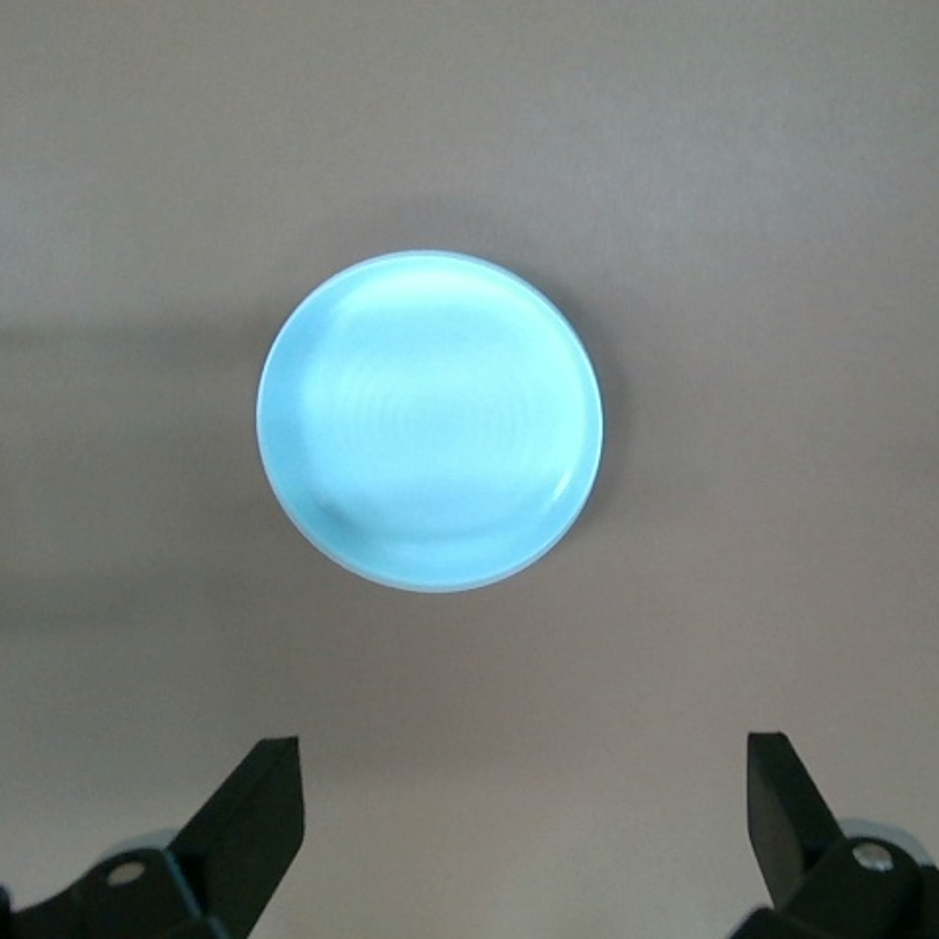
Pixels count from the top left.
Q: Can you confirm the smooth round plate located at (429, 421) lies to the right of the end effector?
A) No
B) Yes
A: A) No
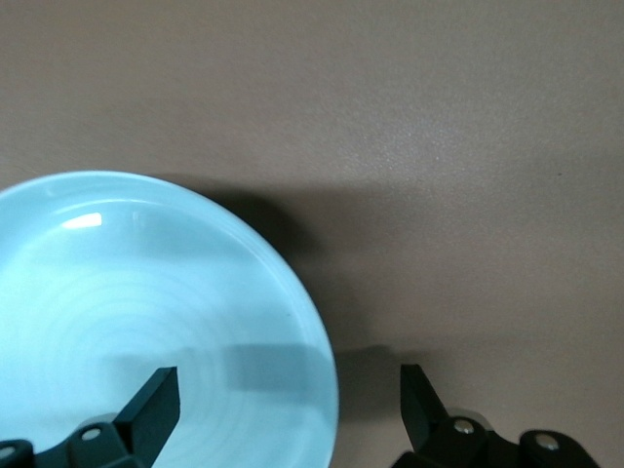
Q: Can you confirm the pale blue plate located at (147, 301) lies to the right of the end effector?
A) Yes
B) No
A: B) No
